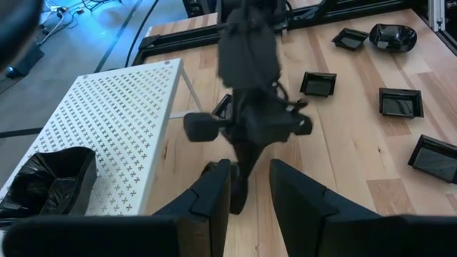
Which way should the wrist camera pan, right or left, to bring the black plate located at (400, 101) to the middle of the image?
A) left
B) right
B) right
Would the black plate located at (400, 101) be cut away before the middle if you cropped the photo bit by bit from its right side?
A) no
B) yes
B) yes
